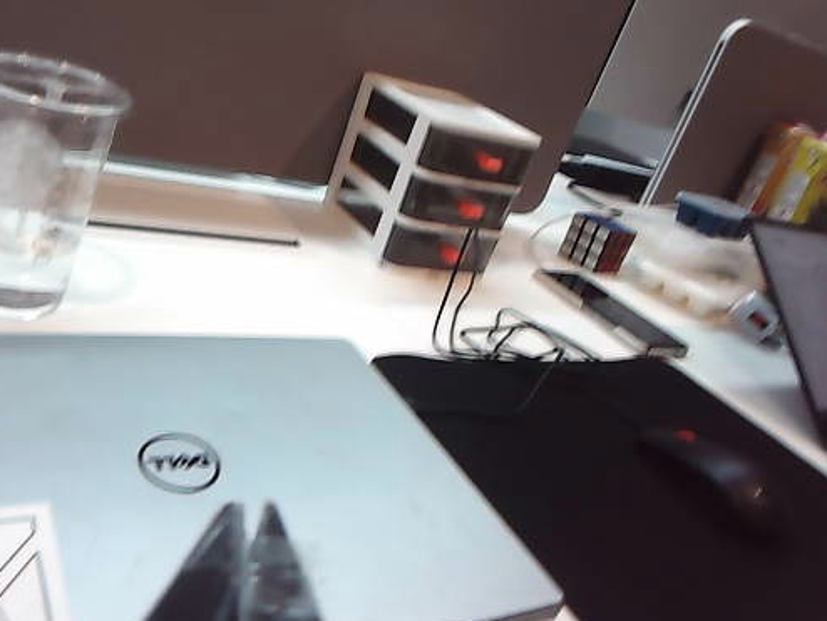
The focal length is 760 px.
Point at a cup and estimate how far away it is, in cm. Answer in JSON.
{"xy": [46, 114], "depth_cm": 41.7}
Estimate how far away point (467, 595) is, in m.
0.348
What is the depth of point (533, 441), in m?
0.519
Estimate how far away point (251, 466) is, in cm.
38.3
